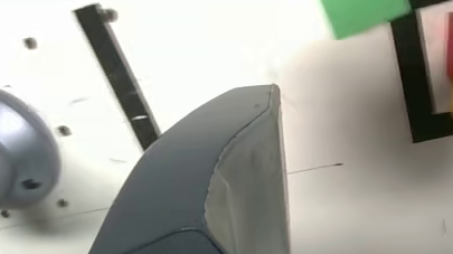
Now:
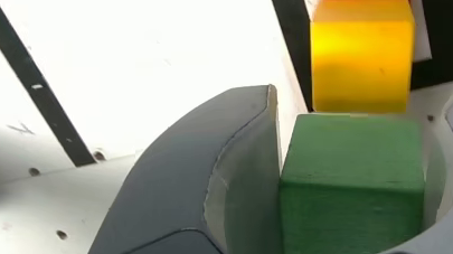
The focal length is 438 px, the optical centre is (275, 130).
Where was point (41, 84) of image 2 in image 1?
[146, 115]
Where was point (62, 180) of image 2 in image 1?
hidden
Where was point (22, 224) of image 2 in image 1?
out of view
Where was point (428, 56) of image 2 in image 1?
out of view
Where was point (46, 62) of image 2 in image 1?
[154, 93]
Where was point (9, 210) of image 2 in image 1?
[85, 241]
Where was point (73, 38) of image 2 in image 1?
[186, 71]
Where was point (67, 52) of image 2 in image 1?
[178, 84]
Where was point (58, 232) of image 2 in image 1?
out of view
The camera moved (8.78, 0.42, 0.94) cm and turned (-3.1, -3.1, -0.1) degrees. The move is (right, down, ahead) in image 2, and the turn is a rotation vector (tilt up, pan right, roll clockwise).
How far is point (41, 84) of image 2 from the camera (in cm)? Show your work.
Same point in image 1: (146, 115)
Lens distortion: small
Corrected for the turn = (146, 115) rotated by (3.1, 3.1, 0.1) degrees = (171, 91)
Shift in x = 171 − 41 = 130 px
Pixels from centre = 171 − 275 = -104 px
Depth = (focal length × move right − pixels from centre × move ahead) / shift = (438 × 8.78 − (-104) × 0.94) / 130 = (3845.64 − (-97.76)) / 130 = 3943.4 / 130 = 30.3 cm
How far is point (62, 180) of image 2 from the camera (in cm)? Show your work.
Same point in image 1: hidden, so can't triangulate
Depth ≈ 34.6 cm
